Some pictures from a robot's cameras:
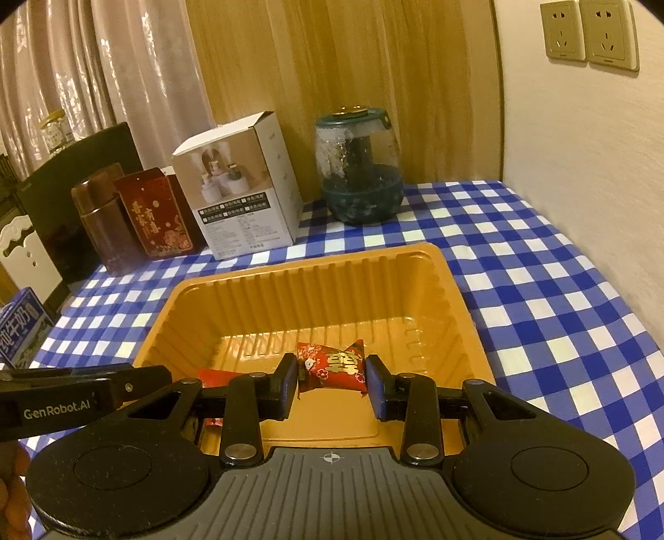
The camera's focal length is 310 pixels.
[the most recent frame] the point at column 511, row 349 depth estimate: 0.24 m
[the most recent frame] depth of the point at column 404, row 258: 0.28 m
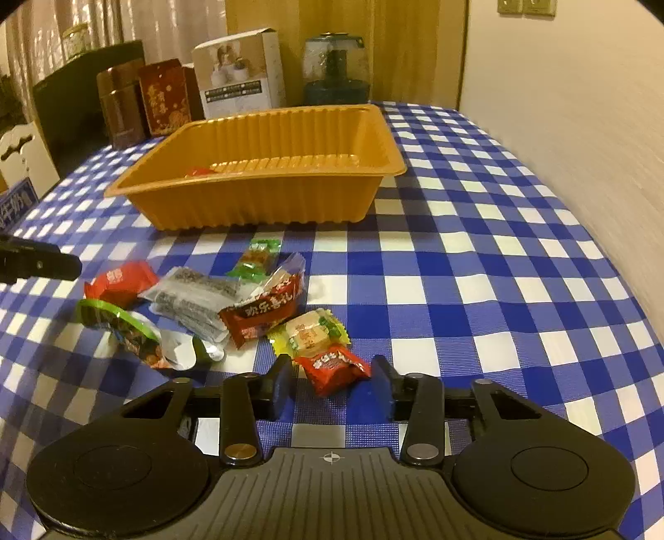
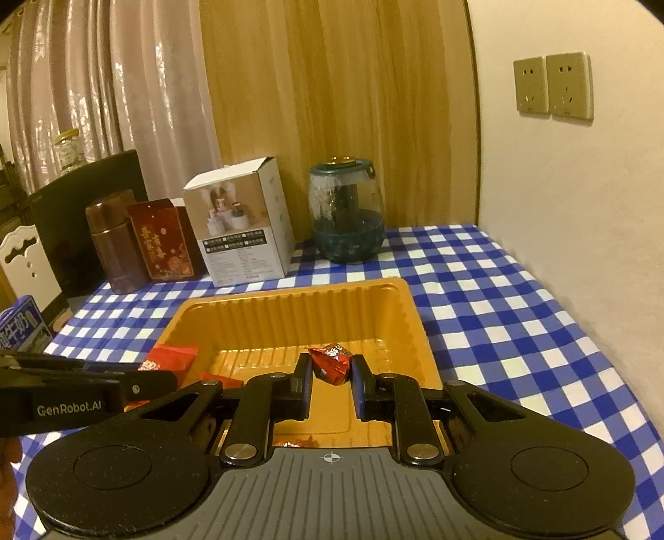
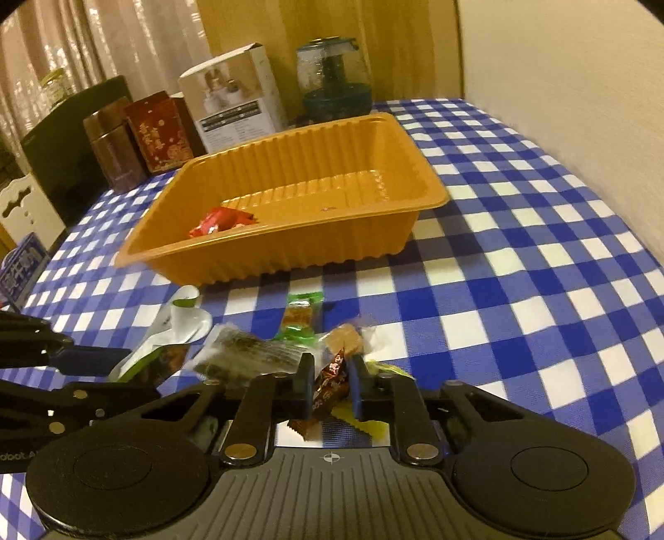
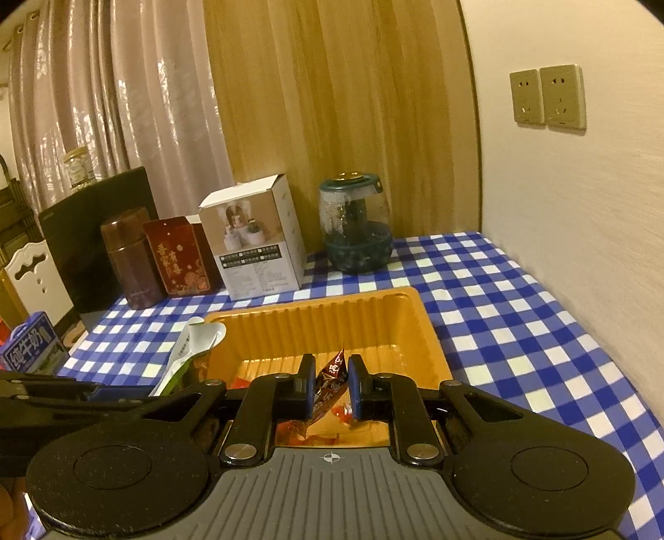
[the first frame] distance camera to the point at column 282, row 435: 0.23 m
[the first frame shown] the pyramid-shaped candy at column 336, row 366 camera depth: 0.13 m
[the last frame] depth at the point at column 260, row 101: 0.50 m
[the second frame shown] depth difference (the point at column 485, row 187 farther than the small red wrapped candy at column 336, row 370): 0.17 m
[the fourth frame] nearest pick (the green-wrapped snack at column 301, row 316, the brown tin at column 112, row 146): The green-wrapped snack
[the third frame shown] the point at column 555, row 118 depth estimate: 0.29 m
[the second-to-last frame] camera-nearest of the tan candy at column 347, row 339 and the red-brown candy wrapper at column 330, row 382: The red-brown candy wrapper
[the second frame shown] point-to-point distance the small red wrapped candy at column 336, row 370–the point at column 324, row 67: 0.51 m
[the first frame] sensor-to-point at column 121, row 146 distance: 0.70 m
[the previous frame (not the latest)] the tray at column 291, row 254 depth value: 0.24 m
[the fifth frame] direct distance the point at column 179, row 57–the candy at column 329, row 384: 1.63 m
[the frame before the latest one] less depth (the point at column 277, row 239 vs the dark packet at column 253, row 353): The dark packet at column 253, row 353
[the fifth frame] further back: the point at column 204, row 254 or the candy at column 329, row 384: The point at column 204, row 254
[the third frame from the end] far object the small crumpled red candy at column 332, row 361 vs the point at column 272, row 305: The point at column 272, row 305
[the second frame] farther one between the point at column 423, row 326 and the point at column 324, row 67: The point at column 324, row 67
